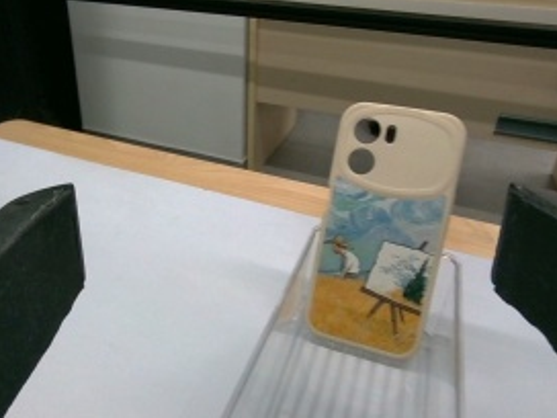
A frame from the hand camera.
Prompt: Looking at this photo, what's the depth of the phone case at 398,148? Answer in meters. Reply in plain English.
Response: In this image, the depth of the phone case at 398,148 is roughly 0.293 m.

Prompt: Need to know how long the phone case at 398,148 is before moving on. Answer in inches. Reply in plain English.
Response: The span of the phone case at 398,148 along its longest direction is 6.5 in.

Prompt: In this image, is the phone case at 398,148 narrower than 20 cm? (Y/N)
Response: Y

